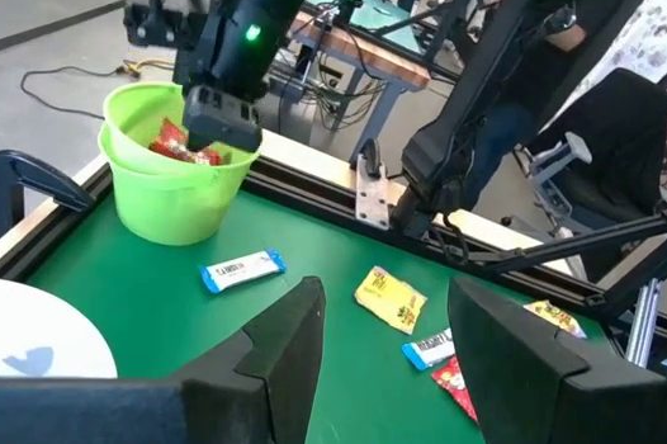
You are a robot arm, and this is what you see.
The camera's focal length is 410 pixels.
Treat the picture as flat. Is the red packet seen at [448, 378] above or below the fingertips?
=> below
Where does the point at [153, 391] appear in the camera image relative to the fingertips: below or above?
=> below
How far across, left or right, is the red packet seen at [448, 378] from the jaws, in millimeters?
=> right 89
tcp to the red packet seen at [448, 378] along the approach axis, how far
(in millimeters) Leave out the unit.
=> 256
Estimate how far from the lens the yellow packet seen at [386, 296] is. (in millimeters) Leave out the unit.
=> 493
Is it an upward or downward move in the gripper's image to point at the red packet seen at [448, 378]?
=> down
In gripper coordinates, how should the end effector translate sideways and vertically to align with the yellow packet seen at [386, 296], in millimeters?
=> right 27 / down 193
